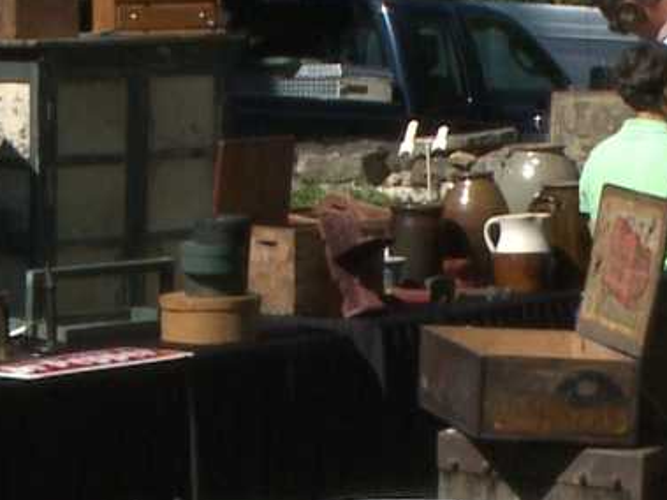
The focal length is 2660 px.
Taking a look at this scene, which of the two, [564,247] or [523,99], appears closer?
[564,247]

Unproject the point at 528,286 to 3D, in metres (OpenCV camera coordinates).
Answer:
(0.59, 0.11, 8.10)

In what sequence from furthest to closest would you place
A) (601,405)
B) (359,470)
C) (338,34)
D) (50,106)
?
(338,34) > (50,106) > (359,470) > (601,405)

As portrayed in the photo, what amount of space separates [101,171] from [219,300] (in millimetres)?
2439

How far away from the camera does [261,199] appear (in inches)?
317

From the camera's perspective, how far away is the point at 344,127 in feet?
54.6

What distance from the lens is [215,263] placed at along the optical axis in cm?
696

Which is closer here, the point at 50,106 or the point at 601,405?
the point at 601,405

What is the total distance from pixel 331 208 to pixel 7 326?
4.47 ft

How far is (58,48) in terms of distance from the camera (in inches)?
354

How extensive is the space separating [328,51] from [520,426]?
12.1 meters

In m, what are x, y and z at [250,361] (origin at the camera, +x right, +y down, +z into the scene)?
(-0.22, 0.30, 7.03)

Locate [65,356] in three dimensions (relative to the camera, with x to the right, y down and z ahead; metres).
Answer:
(-0.68, 0.27, 6.69)

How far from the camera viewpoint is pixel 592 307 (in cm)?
543

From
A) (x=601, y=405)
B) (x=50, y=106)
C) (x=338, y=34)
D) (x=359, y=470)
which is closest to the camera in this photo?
(x=601, y=405)

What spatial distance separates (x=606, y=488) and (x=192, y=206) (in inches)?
183

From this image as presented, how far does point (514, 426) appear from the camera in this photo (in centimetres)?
525

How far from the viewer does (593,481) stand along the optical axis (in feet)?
17.3

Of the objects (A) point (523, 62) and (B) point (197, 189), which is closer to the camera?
(B) point (197, 189)

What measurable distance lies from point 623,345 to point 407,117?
1168cm

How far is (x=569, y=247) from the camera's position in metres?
8.40

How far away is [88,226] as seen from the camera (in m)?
9.27

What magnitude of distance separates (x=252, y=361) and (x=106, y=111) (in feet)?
8.09
